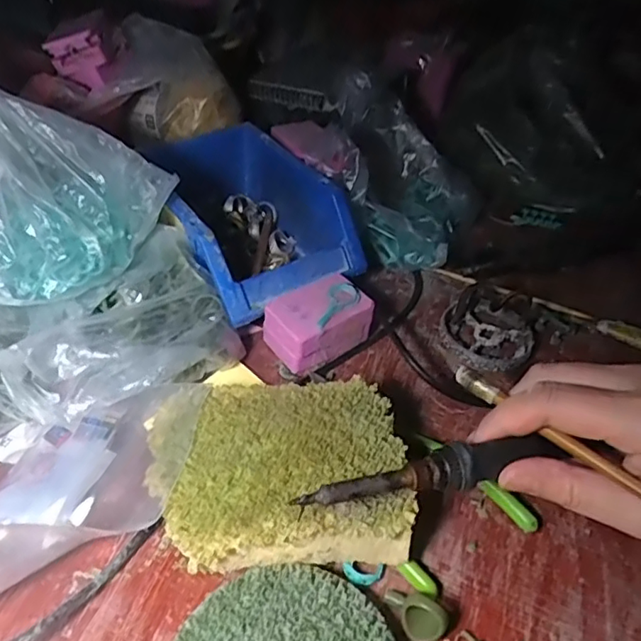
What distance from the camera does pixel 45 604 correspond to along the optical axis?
27.3 cm

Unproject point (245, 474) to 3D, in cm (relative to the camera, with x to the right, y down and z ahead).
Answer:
(-3.8, 7.8, 28.3)

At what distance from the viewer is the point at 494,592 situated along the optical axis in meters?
0.292

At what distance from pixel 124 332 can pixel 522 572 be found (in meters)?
0.267

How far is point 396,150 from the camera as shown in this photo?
0.552 m

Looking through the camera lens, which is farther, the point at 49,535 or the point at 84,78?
the point at 84,78

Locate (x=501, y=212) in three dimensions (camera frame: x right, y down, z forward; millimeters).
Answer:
(184, -110, 563)

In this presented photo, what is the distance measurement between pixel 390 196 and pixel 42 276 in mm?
321

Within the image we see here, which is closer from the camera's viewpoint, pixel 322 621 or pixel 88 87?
pixel 322 621

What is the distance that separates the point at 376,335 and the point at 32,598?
266 mm

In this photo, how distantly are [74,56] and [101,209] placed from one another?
216 millimetres

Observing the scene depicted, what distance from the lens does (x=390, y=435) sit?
0.991 ft

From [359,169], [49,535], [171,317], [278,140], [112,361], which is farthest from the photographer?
[278,140]

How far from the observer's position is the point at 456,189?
21.80 inches

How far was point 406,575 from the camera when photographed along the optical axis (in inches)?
11.36

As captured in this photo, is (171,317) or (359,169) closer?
(171,317)

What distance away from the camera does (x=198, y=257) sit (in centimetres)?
38.8

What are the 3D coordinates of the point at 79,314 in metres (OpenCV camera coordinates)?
(-0.152, -0.004, 0.349)

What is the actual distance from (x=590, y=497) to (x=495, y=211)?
0.373 m

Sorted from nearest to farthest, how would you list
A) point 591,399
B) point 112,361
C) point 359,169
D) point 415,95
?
point 591,399
point 112,361
point 359,169
point 415,95

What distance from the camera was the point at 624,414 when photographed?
0.235 meters

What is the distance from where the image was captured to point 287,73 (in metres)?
0.857

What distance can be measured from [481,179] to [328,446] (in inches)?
14.77
